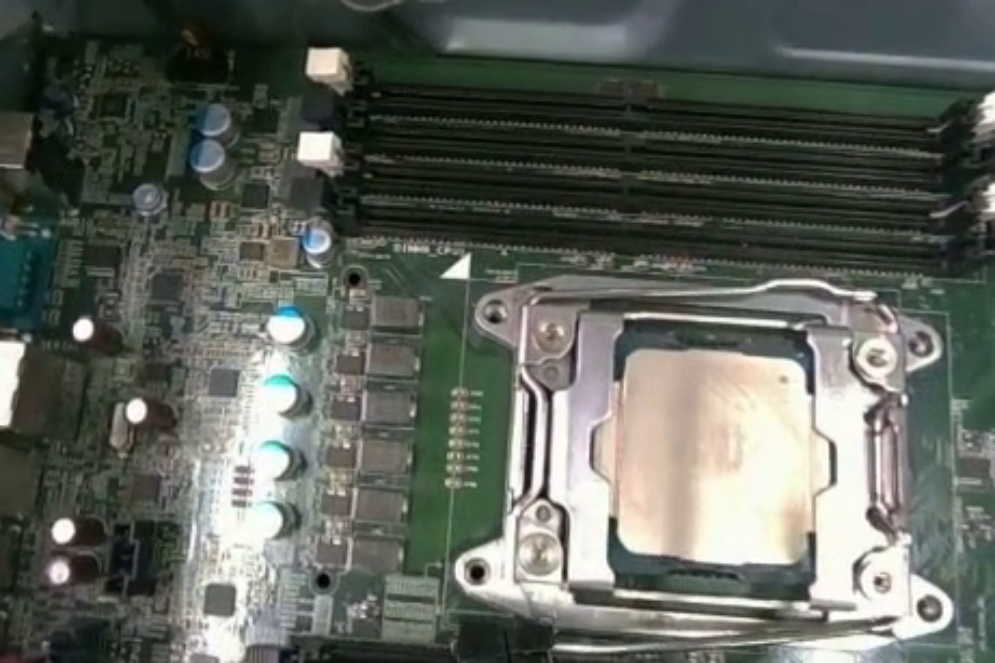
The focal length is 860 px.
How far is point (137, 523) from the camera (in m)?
0.179
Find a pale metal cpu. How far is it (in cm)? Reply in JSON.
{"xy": [711, 458], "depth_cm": 17.6}
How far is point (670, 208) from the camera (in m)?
0.194
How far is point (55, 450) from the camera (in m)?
0.186
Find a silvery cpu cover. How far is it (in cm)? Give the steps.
Location: (711, 599)
Edge pixels: (702, 642), (709, 287)
Apparent size = √((709 − 702)² + (642 − 287)²) = 355 px
Physical size ≈ 7.5 cm
Depth = focal length × physical size / apparent size = 860 × 7.5 / 355 = 18.2 cm
